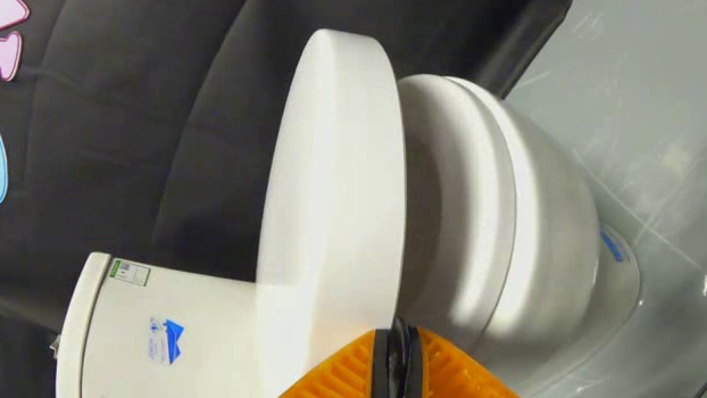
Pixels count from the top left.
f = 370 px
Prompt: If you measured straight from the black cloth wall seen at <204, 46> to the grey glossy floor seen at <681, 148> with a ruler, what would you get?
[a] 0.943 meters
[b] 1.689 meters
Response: a

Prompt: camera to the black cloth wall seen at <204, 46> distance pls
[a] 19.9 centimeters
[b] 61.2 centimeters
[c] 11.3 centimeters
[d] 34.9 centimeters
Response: b

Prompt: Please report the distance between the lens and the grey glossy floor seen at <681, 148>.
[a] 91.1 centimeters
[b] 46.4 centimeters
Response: b

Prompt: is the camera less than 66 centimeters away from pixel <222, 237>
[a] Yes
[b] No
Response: b

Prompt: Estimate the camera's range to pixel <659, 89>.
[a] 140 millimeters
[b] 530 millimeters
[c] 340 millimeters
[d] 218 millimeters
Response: b

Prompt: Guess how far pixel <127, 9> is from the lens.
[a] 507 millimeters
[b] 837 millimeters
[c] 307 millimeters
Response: a

